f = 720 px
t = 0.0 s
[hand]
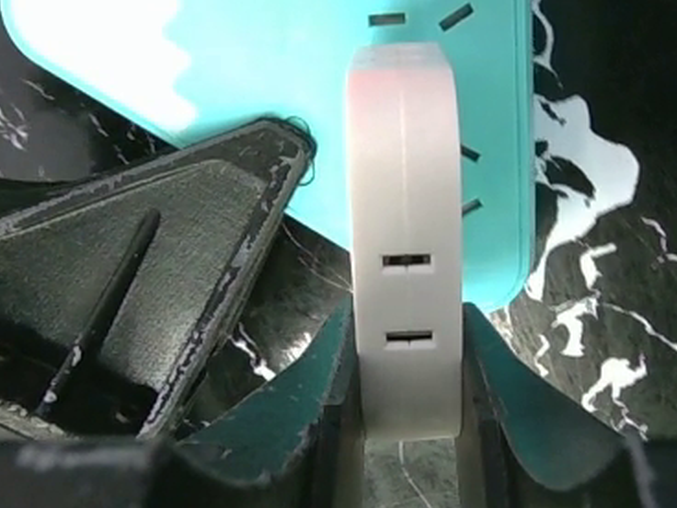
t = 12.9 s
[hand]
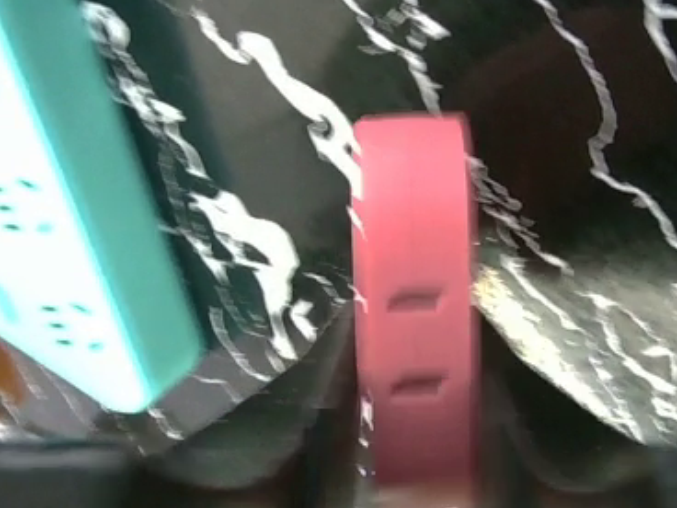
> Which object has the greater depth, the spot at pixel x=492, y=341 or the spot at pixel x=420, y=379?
spot at pixel x=492, y=341
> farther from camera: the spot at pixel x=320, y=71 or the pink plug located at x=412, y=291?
spot at pixel x=320, y=71
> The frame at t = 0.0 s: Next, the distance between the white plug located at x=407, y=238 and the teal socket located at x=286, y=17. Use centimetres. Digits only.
6.7
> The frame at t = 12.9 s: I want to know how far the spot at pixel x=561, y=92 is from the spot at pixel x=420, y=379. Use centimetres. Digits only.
6.5
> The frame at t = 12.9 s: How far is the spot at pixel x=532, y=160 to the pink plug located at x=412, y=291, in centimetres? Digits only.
5.7
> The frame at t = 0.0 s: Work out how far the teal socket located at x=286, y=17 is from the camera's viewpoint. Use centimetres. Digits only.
15.2
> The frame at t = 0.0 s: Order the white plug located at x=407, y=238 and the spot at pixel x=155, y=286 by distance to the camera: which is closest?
white plug located at x=407, y=238
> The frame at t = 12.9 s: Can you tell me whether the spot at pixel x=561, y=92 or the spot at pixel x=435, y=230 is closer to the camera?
spot at pixel x=435, y=230
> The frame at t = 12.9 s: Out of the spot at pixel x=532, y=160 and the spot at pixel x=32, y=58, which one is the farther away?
spot at pixel x=32, y=58
